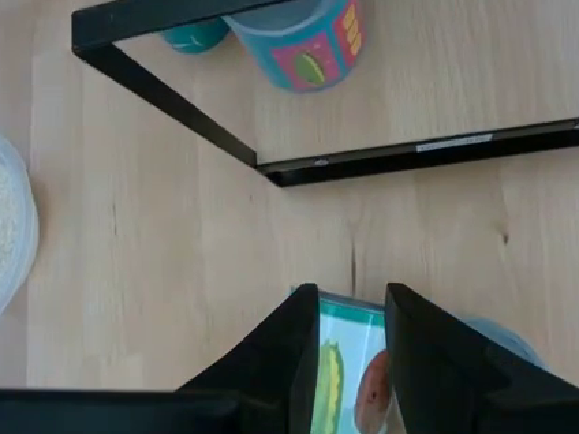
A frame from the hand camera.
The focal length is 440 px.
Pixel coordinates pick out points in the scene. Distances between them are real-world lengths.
How far apart, point to point, are point (373, 81) and point (474, 367)?
Answer: approximately 19.7 centimeters
What is the distance between the camera and point (373, 81)?
Answer: approximately 23.5 centimeters
Could you check which is nearer to the camera, point (576, 82) or point (52, 216)?
Answer: point (576, 82)
Please report the distance between the lens and point (70, 345).
Answer: approximately 31.1 centimeters
